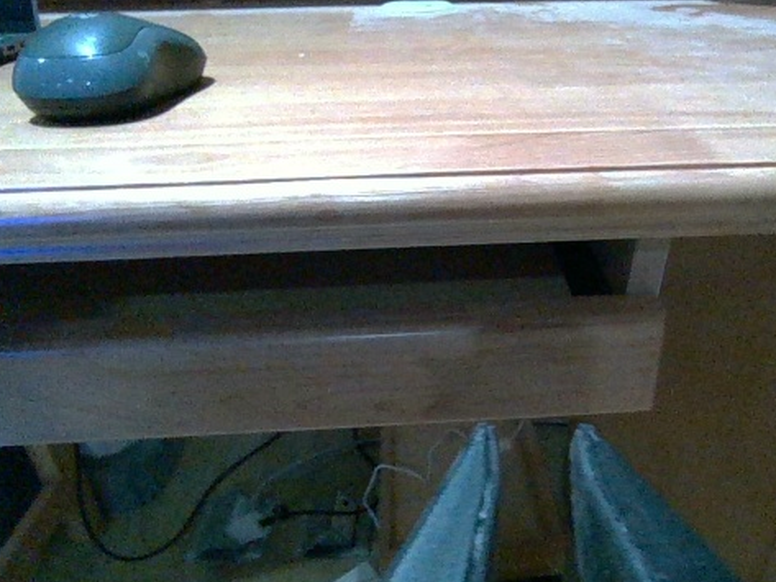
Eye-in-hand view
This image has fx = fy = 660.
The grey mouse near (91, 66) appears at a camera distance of 26 cm.
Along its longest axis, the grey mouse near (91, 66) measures 9 cm.
